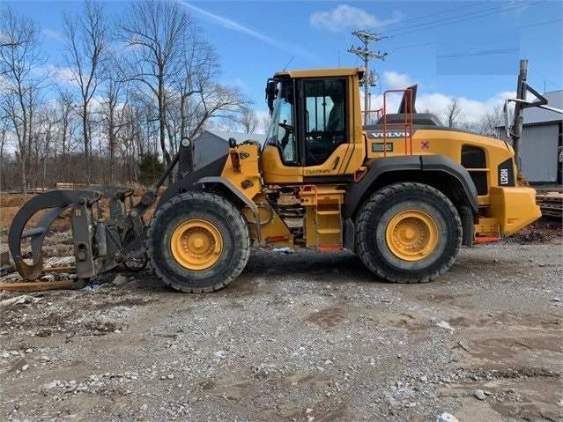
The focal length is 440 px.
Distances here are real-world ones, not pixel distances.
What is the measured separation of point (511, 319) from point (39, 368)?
14.4ft

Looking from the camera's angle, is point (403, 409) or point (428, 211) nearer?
point (403, 409)

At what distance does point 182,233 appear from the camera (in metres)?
5.71

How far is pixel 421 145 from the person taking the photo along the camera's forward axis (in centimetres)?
612

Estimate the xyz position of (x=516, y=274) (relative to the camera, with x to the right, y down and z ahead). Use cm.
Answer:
(332, 90, 625)

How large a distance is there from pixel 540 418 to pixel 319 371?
4.85 ft

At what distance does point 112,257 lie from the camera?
582cm

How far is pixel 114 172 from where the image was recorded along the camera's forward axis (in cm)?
3041

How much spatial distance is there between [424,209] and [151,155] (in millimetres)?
28818

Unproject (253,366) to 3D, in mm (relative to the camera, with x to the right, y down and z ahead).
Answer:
(-225, 1235, 3525)

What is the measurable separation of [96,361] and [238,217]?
255 cm

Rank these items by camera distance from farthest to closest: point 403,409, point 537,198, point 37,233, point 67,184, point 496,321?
point 67,184 > point 537,198 > point 37,233 > point 496,321 > point 403,409

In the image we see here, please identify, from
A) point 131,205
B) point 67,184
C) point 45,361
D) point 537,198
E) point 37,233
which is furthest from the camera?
point 67,184

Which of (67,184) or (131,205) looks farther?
(67,184)

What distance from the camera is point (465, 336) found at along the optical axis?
403 cm

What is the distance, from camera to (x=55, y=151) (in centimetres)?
3209

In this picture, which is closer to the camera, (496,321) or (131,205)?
(496,321)

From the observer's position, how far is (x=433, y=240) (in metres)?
5.88

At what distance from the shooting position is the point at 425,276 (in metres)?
5.87

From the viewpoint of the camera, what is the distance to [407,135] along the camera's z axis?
6.11m

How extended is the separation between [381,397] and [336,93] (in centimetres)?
407

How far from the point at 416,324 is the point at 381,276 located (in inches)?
61.1

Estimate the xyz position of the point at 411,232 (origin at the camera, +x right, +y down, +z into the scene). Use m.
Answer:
(1.72, 0.28, 5.89)
